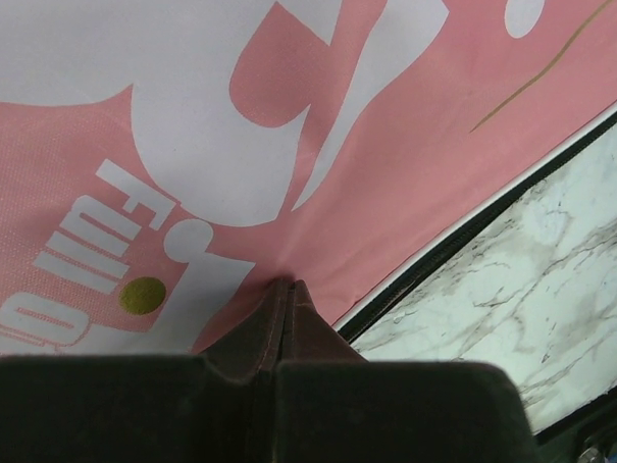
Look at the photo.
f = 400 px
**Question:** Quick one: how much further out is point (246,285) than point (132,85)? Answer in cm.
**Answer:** 3.9 cm

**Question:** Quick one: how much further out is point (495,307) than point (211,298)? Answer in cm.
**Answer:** 8.0 cm

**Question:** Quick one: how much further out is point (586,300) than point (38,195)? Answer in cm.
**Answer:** 15.2 cm

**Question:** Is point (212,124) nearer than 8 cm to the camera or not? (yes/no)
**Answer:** no

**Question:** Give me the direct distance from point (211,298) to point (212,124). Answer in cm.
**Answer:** 6.2 cm

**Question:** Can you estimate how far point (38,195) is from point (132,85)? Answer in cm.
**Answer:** 4.1 cm

